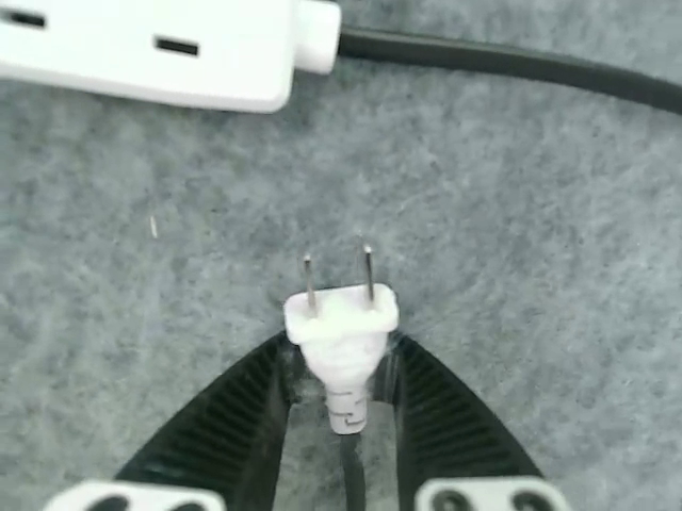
- What's the distance to point <375, 404> from the camera position, in mm?
- Roughly 125 millimeters
- What's the range from the camera to point <114, 111>, in mm?
- Roughly 91 millimeters
- Out of point <225, 303> and point <164, 485>, which one is the farther away?
- Point <225, 303>
- depth from camera for point <552, 113>
In mm, please.
- Roughly 100 millimeters
